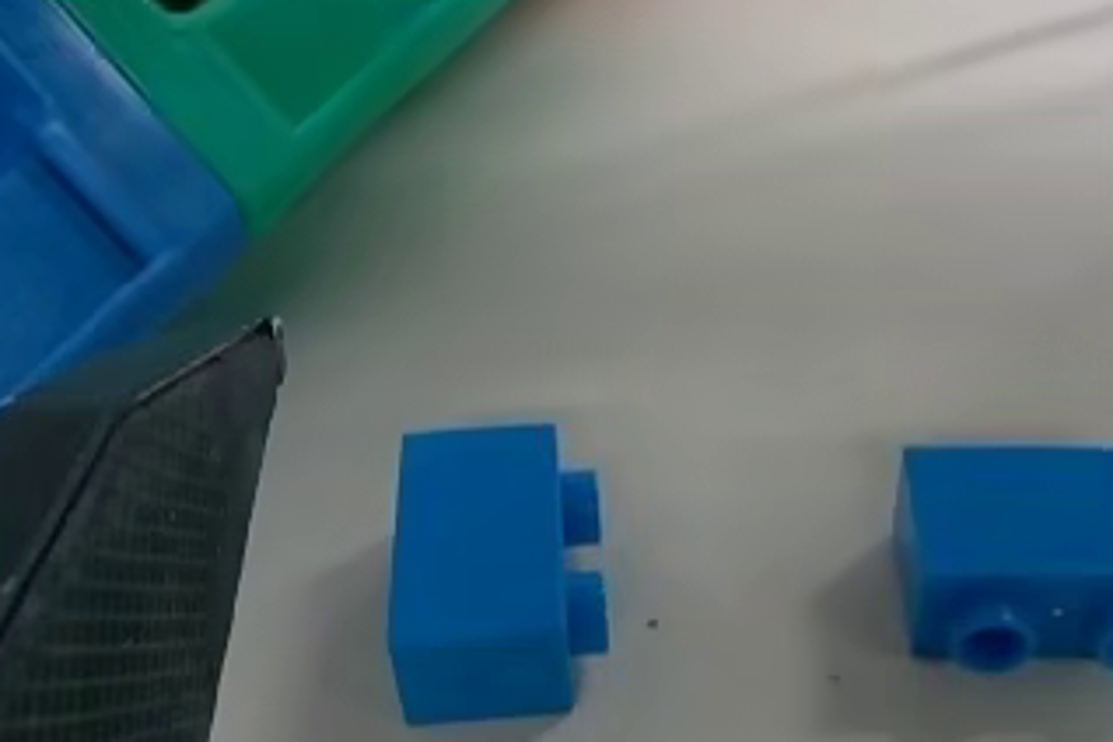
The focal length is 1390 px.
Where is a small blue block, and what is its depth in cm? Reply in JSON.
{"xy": [1030, 547], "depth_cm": 15.0}
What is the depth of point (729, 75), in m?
0.26
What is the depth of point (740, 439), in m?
0.18
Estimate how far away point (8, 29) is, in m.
0.16
